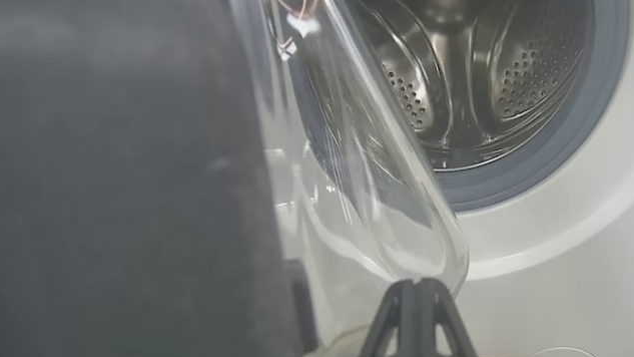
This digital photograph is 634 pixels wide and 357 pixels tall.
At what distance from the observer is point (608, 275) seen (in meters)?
0.47

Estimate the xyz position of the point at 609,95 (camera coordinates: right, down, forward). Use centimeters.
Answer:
(25.1, -7.4, 39.5)

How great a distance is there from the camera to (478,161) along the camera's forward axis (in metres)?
0.48

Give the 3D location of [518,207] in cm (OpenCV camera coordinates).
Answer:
(19.9, 2.8, 47.3)

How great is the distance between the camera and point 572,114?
1.349ft

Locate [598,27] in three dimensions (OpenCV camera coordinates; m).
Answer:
(0.223, -0.123, 0.369)

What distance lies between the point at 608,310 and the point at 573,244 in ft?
0.34

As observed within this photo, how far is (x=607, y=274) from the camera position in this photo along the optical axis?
46.4 cm

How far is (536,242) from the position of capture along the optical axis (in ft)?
1.58

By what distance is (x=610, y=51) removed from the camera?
14.80 inches

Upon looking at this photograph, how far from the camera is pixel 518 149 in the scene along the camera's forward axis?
451mm

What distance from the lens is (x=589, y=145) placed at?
42.2cm

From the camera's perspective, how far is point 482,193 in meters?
0.47
